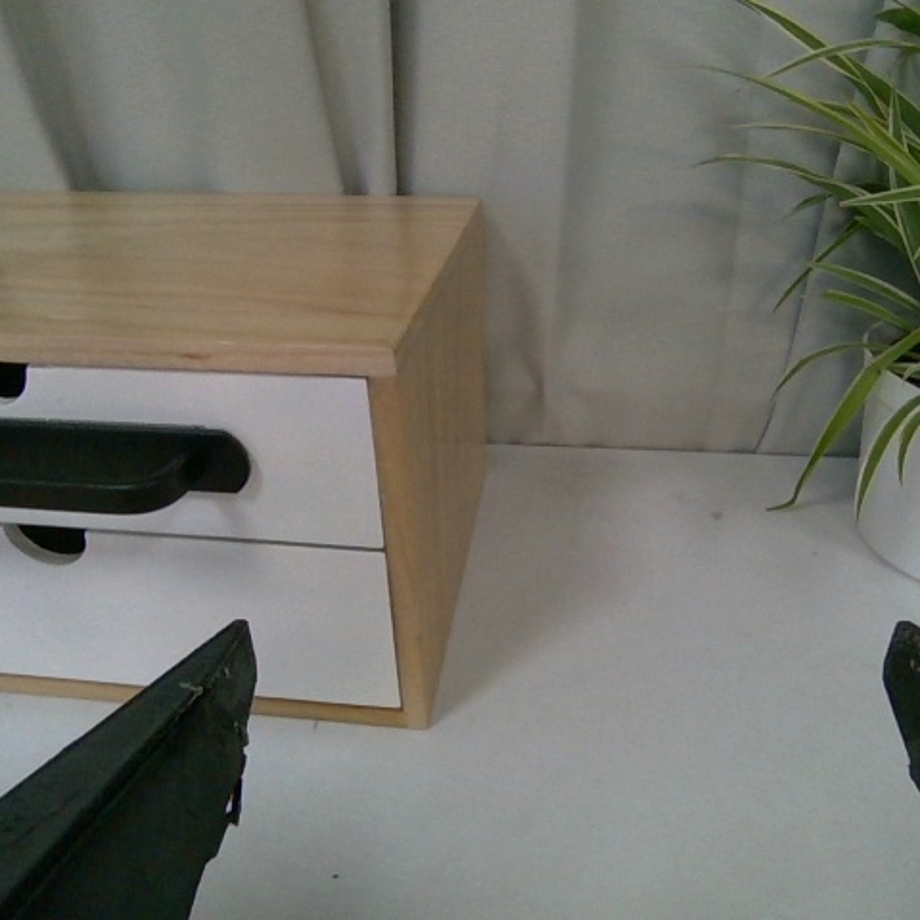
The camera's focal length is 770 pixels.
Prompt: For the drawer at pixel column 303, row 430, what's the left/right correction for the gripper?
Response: Left: 8.2 cm

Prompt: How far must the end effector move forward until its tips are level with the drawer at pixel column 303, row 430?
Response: 18.8 cm

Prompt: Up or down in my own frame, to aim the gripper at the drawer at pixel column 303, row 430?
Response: Down

